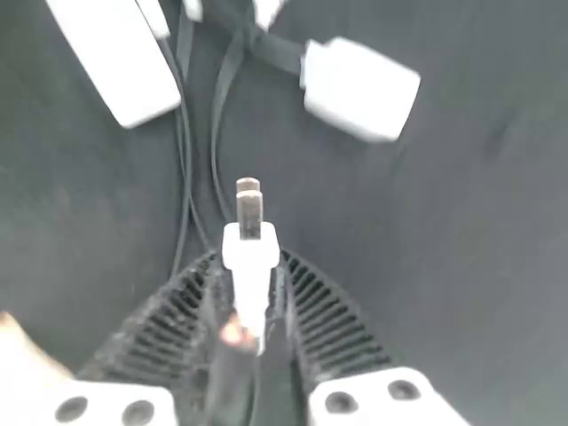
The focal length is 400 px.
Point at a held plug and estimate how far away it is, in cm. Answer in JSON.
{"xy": [249, 257], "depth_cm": 11.7}
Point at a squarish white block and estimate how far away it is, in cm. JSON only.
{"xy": [359, 89], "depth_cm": 21.0}
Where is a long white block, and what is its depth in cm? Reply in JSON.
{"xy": [116, 62], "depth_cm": 17.1}
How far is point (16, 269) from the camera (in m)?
0.188
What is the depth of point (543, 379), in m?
0.344
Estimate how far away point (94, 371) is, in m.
0.080
